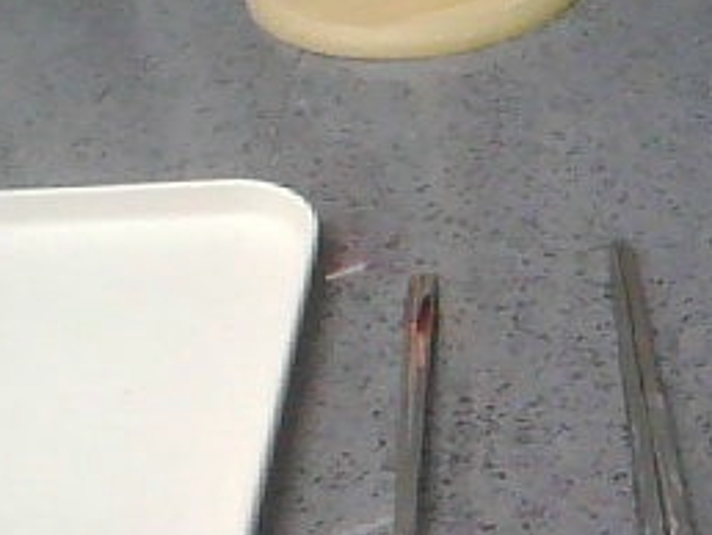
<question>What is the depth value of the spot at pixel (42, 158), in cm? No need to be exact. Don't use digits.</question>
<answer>fifty-one centimetres</answer>
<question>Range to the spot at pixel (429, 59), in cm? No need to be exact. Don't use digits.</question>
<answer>fifty-four centimetres</answer>
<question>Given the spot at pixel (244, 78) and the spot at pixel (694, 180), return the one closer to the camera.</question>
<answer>the spot at pixel (694, 180)</answer>
